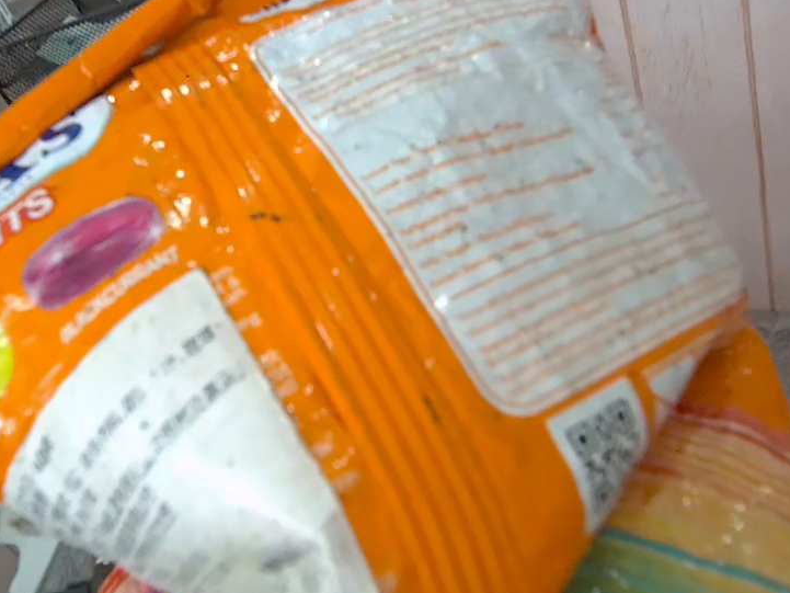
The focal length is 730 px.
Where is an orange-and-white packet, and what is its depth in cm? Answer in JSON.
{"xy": [299, 305], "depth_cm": 8.7}
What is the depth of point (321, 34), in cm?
11.2
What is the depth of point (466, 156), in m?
0.101
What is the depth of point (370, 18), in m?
0.114
